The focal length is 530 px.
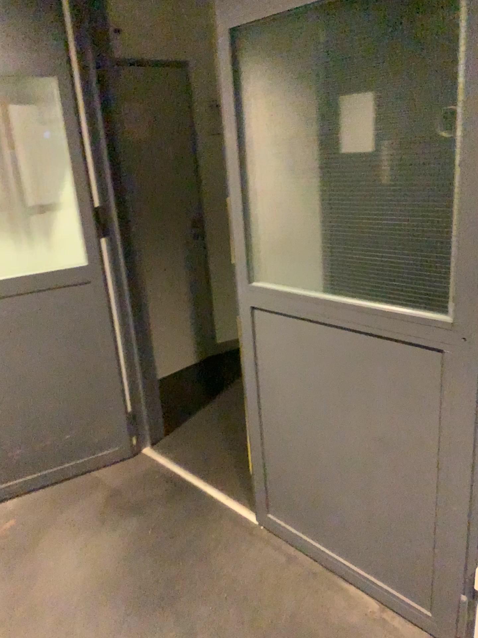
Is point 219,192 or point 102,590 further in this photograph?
point 219,192

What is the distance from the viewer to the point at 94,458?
8.81ft

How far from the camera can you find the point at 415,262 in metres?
1.38

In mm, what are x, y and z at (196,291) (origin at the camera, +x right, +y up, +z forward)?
(-303, 150, 3916)

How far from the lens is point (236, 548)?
2.09 meters

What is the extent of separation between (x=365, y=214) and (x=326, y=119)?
0.93ft

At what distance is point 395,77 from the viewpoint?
1.29m

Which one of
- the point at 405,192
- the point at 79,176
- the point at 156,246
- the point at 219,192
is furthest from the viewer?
the point at 219,192

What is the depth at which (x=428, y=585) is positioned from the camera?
161 cm

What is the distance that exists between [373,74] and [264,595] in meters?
1.69

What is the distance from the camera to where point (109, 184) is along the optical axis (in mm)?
2490

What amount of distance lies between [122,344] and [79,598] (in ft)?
3.74

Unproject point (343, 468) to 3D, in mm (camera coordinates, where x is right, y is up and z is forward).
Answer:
(348, -516, 1754)

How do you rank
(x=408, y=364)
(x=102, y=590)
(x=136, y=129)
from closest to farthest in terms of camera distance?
(x=408, y=364)
(x=102, y=590)
(x=136, y=129)

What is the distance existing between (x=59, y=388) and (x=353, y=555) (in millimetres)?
1494

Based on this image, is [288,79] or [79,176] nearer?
[288,79]

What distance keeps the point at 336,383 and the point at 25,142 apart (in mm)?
1606

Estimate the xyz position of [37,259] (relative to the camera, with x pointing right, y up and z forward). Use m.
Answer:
(-0.89, 0.23, 2.35)

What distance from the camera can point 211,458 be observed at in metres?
2.71

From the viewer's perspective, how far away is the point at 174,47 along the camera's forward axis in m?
3.41

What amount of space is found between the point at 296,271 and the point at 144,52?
7.41 ft

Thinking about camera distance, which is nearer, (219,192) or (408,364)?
(408,364)

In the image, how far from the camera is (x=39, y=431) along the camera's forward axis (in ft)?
8.24
